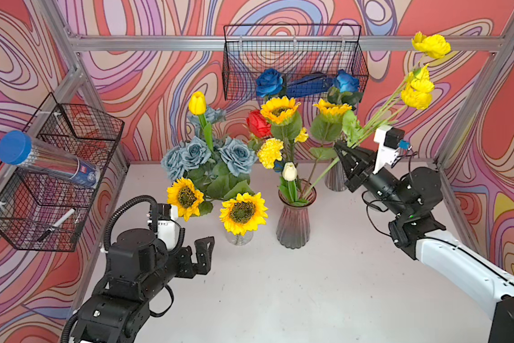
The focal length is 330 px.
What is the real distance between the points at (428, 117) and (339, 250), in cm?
55.8
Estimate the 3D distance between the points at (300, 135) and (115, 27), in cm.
58.9
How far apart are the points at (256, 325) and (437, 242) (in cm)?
49.7
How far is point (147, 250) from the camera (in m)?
0.510
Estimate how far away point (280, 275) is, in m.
0.941
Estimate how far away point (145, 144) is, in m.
1.201
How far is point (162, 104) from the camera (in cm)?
107.5
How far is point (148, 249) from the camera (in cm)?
51.1
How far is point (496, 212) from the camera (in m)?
0.976
